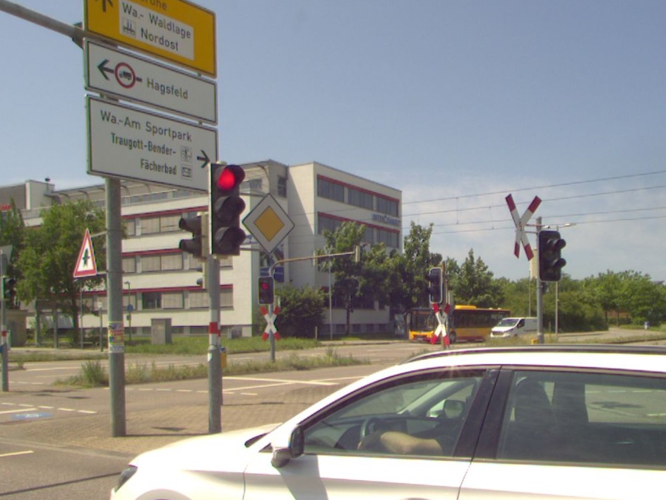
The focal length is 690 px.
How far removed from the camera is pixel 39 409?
13.9m

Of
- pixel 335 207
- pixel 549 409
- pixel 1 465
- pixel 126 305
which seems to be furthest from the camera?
pixel 335 207

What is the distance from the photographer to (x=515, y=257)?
1320 centimetres

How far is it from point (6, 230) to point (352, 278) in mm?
32054

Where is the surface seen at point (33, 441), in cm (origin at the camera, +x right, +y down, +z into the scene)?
(-438, 270, 1011)

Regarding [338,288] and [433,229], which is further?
[433,229]

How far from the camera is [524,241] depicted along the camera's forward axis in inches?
542

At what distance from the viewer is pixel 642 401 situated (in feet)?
8.44

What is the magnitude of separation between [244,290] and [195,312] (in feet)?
17.4

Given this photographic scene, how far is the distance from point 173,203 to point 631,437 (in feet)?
195

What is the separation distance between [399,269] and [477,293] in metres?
10.9

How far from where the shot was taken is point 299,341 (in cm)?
4772

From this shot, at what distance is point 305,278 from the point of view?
61.9 meters

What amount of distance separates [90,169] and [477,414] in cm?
829

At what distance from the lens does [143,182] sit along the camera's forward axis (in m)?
10.8

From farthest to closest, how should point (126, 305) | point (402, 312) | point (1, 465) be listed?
point (402, 312) → point (126, 305) → point (1, 465)

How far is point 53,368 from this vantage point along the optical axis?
90.9ft

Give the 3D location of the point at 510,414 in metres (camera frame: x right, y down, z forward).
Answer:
(0.73, 0.65, 2.77)

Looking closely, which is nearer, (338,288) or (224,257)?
(224,257)

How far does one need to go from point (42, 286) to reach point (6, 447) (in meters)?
42.1

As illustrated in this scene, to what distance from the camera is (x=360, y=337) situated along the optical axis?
193ft

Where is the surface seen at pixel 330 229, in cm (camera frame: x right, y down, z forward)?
(-16, -172, 6416)

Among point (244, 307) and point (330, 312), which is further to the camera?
point (330, 312)
